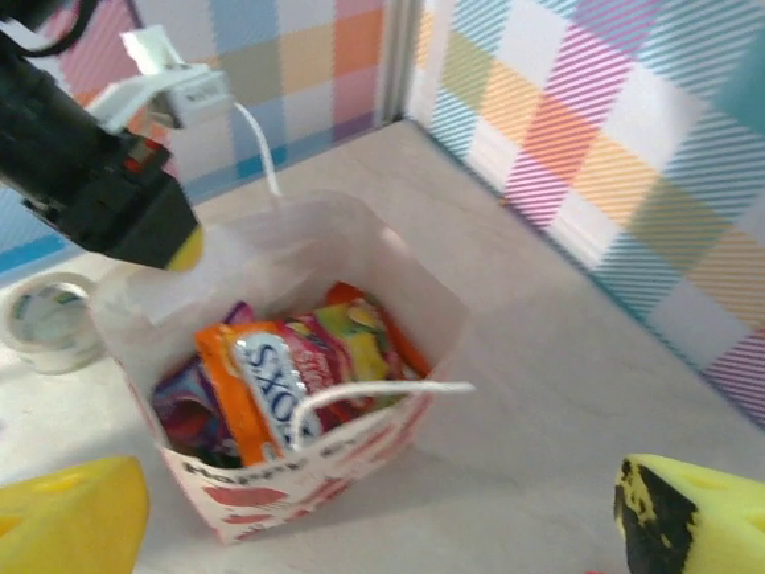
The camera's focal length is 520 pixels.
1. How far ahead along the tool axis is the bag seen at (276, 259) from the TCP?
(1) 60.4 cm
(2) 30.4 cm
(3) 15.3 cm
(2) 30.4 cm
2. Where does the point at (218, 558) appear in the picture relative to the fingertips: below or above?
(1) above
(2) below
(2) below
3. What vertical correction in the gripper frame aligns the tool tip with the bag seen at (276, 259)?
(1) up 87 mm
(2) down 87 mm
(2) down 87 mm
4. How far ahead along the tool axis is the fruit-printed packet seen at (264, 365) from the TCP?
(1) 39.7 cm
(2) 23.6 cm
(2) 23.6 cm
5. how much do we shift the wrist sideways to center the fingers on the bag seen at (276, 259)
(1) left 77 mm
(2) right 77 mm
(1) left 77 mm
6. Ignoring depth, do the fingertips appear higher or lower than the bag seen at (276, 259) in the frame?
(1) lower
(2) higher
(1) lower
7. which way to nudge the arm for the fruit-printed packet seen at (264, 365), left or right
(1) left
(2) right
(1) left
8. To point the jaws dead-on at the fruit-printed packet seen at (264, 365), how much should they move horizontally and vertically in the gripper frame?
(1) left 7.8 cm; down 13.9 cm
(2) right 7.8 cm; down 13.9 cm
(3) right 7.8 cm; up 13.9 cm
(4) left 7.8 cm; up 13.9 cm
(1) left 7.8 cm; down 13.9 cm
